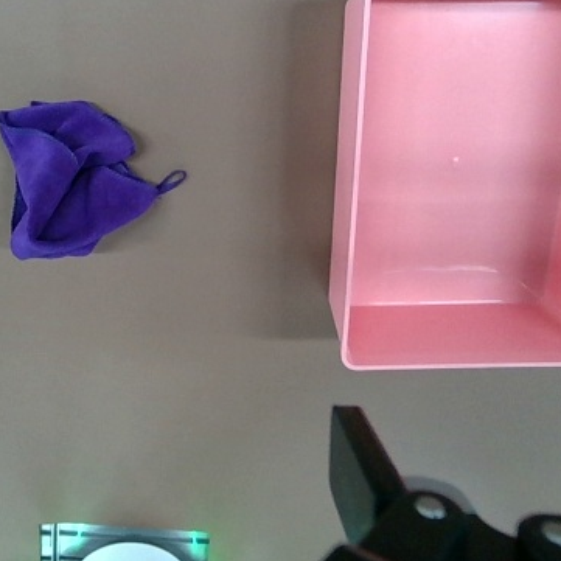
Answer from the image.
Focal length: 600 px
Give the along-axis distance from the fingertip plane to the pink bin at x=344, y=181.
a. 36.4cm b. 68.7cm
a. 36.4cm
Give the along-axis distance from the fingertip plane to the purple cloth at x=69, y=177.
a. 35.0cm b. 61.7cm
a. 35.0cm
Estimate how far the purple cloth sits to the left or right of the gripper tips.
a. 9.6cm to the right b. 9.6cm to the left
b. 9.6cm to the left
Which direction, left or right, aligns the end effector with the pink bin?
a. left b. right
b. right
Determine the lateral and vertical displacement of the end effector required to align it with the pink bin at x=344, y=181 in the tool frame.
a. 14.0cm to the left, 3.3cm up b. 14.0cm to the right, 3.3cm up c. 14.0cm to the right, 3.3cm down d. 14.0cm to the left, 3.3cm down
b. 14.0cm to the right, 3.3cm up
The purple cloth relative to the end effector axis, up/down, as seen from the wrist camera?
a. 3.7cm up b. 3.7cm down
a. 3.7cm up
